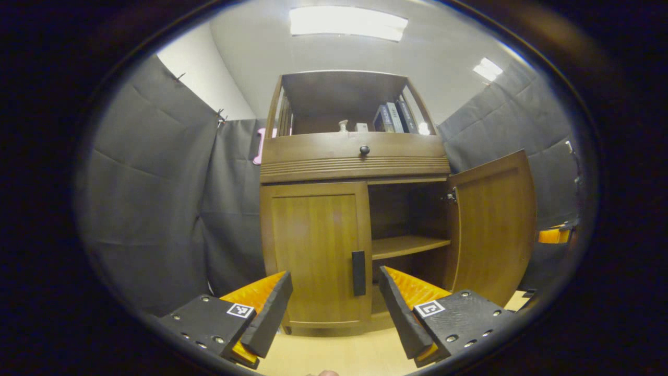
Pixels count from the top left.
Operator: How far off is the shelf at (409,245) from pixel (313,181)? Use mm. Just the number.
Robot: 375
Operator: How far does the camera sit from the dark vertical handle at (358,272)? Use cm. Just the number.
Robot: 35.8
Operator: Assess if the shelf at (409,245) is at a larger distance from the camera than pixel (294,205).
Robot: Yes
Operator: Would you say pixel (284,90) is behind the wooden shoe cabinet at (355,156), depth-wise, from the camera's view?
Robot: Yes
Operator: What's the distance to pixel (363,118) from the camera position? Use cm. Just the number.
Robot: 88.5
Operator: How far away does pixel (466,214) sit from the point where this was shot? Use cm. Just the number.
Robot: 35.7
